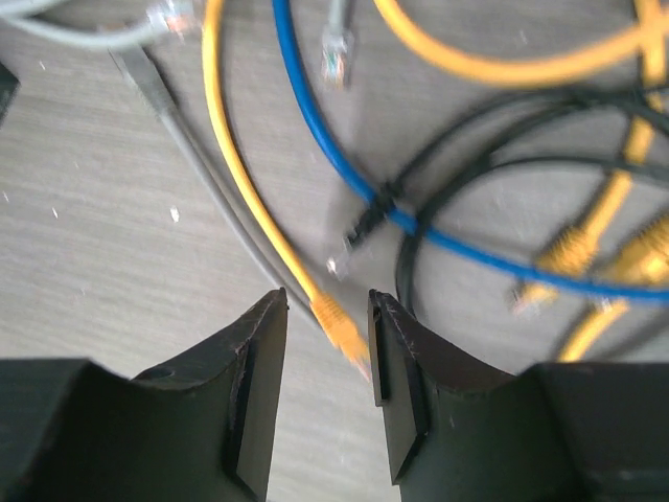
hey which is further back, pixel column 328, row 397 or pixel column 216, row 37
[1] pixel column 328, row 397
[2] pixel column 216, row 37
[1] pixel column 328, row 397
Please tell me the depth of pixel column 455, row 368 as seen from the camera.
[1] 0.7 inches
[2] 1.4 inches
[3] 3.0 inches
[3] 3.0 inches
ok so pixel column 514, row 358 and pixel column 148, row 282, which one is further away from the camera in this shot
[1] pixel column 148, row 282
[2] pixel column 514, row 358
[1] pixel column 148, row 282
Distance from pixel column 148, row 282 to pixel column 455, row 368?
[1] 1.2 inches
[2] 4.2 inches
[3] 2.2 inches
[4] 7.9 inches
[4] 7.9 inches
